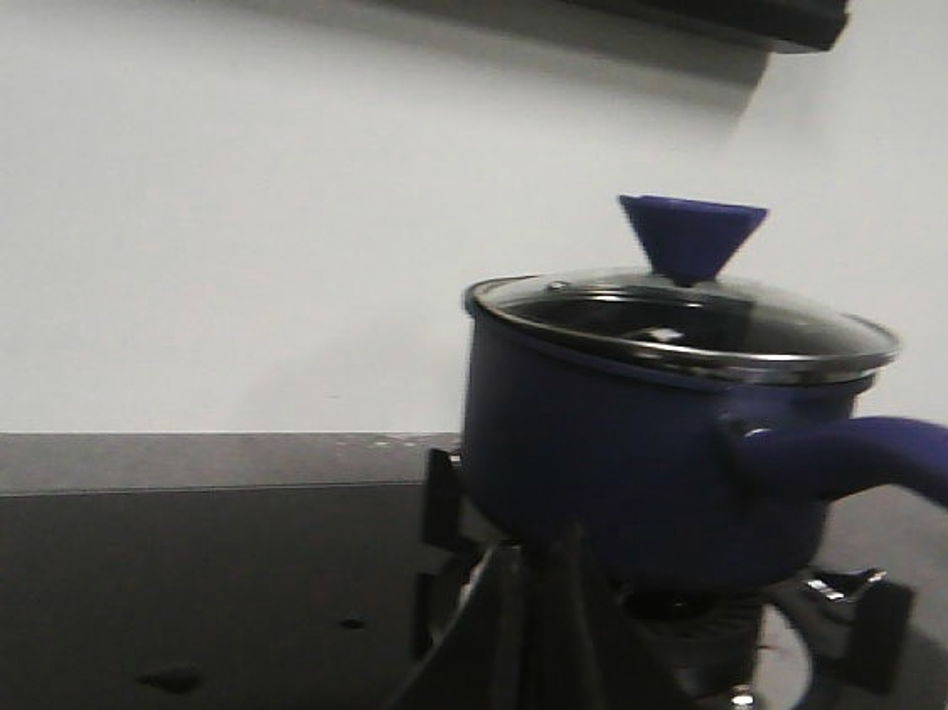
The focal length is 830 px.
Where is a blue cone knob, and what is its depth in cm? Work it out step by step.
Location: (691, 236)
Opposite edges: (685, 285), (694, 200)
Apparent size = sqrt((694 - 685)^2 + (285 - 200)^2) = 85 px
Real size: about 3.4 cm
Distance from the camera = focal length * real size / apparent size = 830 * 3.4 / 85 = 33.2 cm
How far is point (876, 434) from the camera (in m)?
0.24
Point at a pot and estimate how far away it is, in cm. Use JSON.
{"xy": [640, 455], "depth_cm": 28.6}
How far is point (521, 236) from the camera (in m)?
0.58
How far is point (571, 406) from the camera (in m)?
0.29
